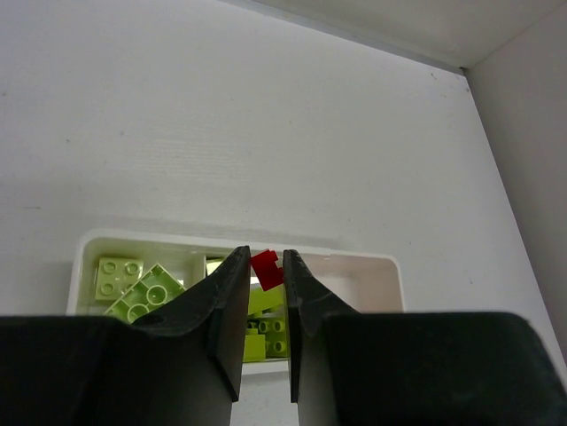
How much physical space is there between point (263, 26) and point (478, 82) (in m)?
0.503

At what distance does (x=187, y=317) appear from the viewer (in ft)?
0.253

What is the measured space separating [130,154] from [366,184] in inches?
11.19

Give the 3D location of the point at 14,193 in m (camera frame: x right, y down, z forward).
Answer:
(-0.209, -0.019, 0.265)

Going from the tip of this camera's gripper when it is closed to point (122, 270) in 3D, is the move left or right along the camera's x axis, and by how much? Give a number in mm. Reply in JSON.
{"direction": "left", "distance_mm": 118}

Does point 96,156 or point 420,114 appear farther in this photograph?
point 420,114

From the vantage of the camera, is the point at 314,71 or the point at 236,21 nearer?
the point at 236,21

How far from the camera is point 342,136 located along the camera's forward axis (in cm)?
46.1

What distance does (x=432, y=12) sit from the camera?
21.95 inches

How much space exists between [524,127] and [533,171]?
0.086m

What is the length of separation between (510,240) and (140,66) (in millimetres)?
615

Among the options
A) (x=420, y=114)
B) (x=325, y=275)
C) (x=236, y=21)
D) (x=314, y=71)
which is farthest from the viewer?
(x=420, y=114)

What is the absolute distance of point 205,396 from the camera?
0.212ft

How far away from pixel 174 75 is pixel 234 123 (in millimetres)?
79

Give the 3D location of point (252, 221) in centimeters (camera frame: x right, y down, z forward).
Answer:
(-3.3, 0.4, 35.7)

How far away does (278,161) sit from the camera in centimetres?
39.6

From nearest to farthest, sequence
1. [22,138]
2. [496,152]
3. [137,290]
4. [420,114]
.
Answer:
[137,290] → [22,138] → [420,114] → [496,152]

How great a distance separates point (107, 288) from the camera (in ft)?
0.835

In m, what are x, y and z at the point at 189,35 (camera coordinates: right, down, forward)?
(-0.109, -0.206, 0.390)

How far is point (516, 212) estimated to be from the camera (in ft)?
2.078

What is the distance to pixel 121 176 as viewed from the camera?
307mm

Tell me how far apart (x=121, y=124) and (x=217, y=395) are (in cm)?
31.5

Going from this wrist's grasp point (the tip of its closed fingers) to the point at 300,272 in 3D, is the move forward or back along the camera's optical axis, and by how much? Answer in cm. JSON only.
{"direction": "back", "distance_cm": 3.8}

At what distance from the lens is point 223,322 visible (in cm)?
7.7

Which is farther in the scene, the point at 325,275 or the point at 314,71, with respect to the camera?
the point at 314,71

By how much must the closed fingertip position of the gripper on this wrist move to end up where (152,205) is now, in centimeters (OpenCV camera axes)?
(-11.4, -2.7, 16.4)

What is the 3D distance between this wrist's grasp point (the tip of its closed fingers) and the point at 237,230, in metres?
0.201
